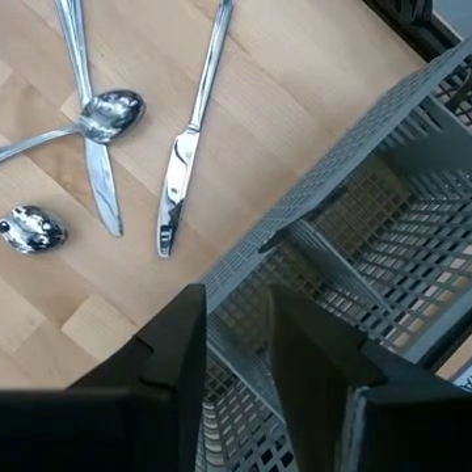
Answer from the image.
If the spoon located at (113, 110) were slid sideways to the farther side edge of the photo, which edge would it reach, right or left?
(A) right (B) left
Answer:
(A) right
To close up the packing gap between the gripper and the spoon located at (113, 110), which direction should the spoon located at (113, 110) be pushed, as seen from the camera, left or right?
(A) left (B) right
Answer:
(B) right
